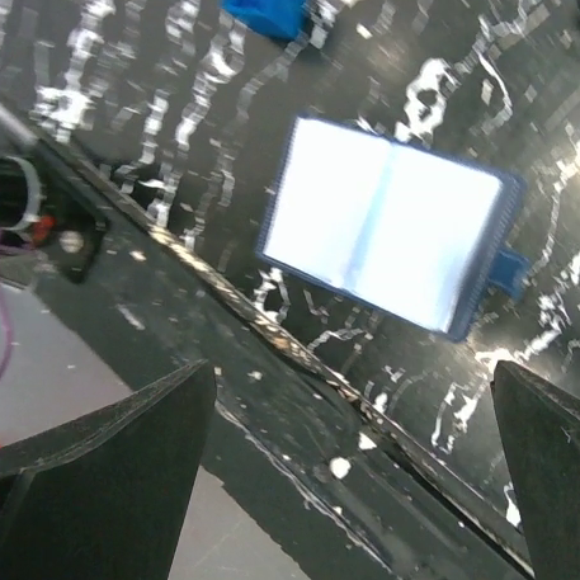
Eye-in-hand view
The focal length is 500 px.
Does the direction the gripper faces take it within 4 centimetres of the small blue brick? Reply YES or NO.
NO

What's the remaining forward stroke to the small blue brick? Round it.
about 26 centimetres

